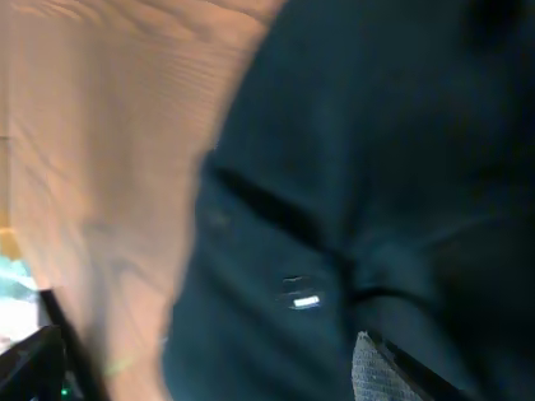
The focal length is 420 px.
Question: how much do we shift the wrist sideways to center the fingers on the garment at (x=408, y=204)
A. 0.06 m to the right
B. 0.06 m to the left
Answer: A

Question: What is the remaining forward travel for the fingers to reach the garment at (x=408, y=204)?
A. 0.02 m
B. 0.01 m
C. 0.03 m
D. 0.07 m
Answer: C

